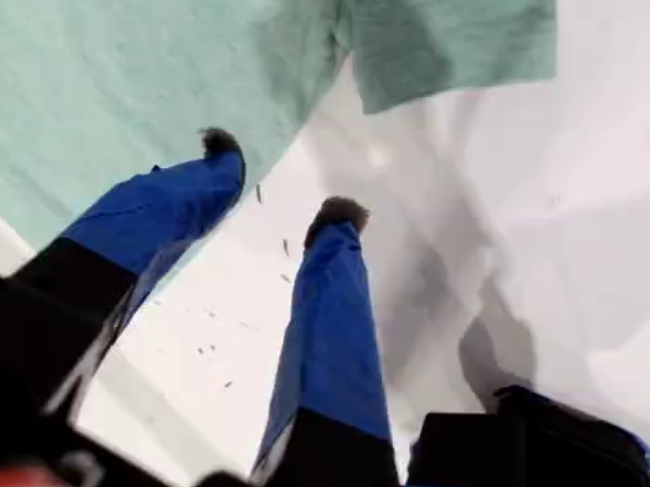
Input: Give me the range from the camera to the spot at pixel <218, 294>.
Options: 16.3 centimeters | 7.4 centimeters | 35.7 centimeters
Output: 35.7 centimeters
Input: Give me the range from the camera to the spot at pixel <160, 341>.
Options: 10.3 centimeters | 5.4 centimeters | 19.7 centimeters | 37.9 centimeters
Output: 37.9 centimeters
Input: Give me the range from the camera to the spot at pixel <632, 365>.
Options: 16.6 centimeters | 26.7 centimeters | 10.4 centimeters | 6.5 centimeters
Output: 26.7 centimeters
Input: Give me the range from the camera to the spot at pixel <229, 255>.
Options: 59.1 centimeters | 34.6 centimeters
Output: 34.6 centimeters
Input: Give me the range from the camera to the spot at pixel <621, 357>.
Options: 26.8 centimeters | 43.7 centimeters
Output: 26.8 centimeters
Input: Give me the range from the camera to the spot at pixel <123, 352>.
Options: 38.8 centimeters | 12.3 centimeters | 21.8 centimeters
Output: 38.8 centimeters
